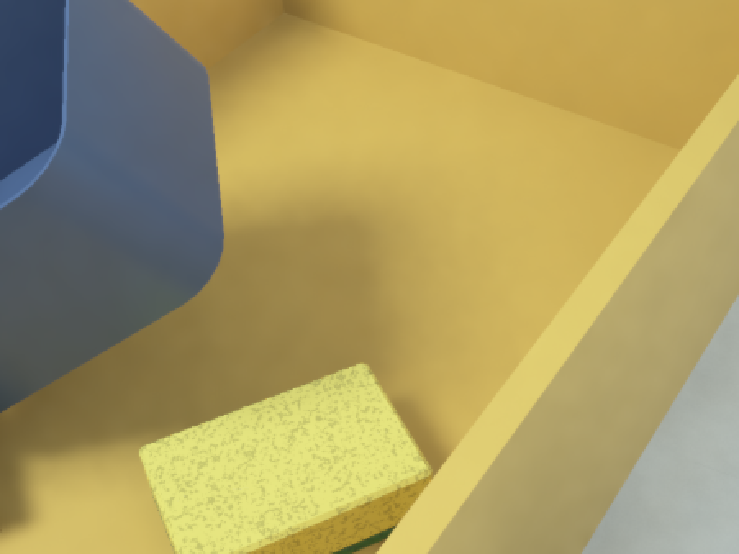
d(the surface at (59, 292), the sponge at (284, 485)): 12.3 cm
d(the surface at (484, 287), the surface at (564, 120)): 16.2 cm
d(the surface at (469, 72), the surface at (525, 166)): 10.2 cm
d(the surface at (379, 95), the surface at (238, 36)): 11.9 cm
